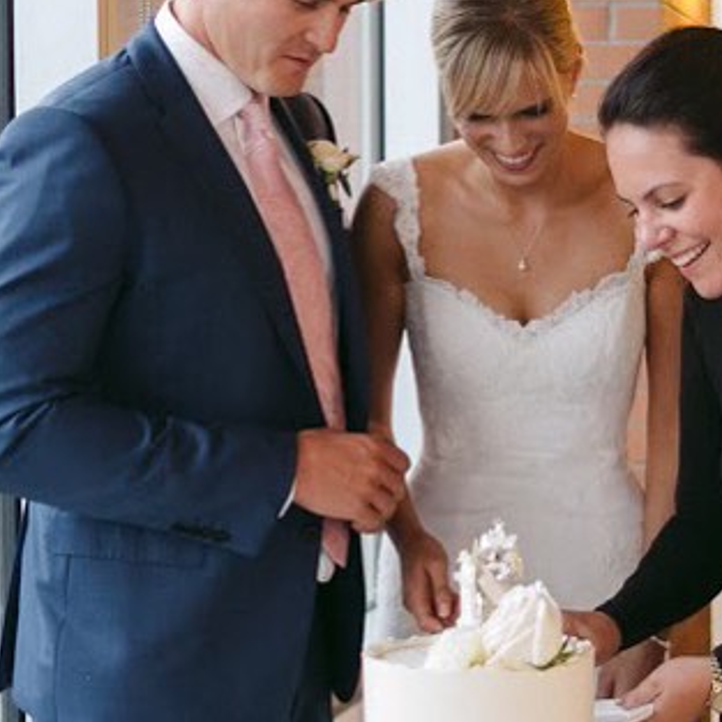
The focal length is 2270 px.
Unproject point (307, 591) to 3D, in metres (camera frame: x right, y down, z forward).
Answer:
(-0.06, 0.27, 2.61)

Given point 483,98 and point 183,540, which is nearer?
point 183,540

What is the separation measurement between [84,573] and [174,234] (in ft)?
1.29

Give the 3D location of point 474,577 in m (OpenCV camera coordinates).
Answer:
(0.10, 0.18, 1.92)

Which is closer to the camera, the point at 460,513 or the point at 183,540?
the point at 183,540

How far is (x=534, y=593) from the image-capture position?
1.83 metres

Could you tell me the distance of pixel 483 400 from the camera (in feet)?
11.1

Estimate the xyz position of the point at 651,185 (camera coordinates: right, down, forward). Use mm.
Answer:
(323, -195, 2526)

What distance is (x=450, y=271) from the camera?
3390mm

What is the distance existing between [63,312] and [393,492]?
43 centimetres

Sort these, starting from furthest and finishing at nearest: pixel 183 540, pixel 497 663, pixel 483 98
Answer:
pixel 483 98
pixel 183 540
pixel 497 663

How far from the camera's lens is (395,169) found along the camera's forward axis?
3460 mm

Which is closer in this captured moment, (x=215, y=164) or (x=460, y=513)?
(x=215, y=164)

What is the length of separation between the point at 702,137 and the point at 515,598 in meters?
0.83

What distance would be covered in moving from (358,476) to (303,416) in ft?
0.45

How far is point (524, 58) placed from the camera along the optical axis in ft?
10.1

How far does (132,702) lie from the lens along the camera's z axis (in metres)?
2.52

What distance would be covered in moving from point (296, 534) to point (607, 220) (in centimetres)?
104

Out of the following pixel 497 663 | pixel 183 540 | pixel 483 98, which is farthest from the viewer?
pixel 483 98

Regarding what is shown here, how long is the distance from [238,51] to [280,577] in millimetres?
600

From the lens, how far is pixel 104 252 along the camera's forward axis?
2.42 m

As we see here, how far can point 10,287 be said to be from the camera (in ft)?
7.83

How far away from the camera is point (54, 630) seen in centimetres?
255
